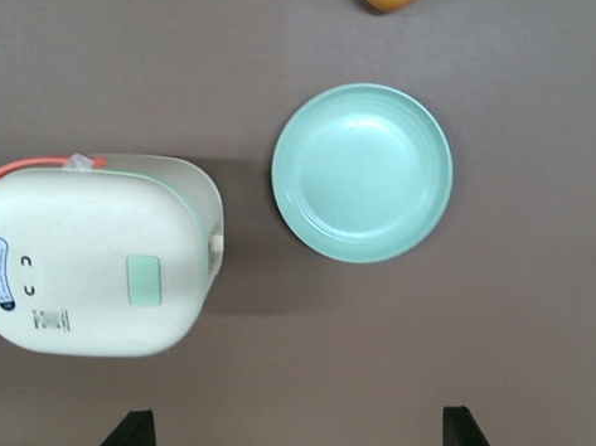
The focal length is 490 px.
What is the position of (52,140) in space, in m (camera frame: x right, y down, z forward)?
(-0.274, -0.092, 0.566)

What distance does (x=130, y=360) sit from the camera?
63.6 cm

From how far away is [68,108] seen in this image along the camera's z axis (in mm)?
556

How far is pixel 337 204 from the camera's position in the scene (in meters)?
0.56

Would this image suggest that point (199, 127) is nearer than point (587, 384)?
Yes

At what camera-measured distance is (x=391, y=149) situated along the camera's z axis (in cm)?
54.4

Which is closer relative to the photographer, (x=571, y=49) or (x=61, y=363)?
(x=571, y=49)

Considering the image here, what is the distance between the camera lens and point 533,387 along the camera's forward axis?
622 mm

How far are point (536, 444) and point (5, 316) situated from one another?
0.66 metres

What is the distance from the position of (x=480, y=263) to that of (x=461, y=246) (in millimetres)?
34

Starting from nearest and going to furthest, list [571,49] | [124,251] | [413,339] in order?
1. [124,251]
2. [571,49]
3. [413,339]

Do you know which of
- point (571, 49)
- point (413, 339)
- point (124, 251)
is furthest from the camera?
point (413, 339)

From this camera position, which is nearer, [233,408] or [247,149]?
[247,149]

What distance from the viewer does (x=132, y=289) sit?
0.41 meters

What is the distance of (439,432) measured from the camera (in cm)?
64.6

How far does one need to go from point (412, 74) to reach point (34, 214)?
1.279 ft

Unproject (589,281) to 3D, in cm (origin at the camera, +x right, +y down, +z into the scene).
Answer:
(36.6, 7.4, 58.0)

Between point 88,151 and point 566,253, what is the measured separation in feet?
1.90

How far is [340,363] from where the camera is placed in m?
0.62

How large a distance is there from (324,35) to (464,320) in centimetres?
38.1

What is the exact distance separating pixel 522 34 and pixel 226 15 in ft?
1.04

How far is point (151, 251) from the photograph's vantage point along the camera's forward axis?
1.314 ft

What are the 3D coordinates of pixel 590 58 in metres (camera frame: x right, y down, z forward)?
(0.322, -0.182, 0.513)
